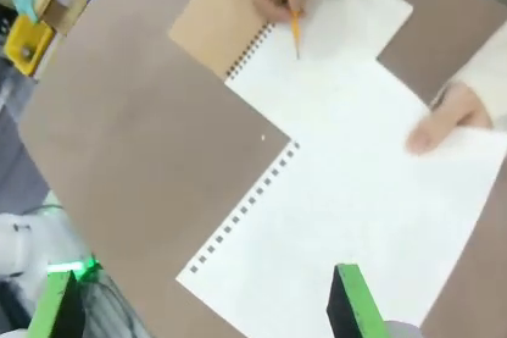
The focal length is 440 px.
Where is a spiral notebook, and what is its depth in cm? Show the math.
Position in the image: (344, 195)
Edge pixels: (231, 324), (405, 85)
Apparent size = √((405 − 231)² + (324 − 85)²) = 296 px
Real size ≈ 34.0 cm
Distance = focal length × real size / apparent size = 440 × 34.0 / 296 = 50.5 cm
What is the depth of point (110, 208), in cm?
62.4
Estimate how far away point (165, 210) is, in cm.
57.7
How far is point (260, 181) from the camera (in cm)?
51.7
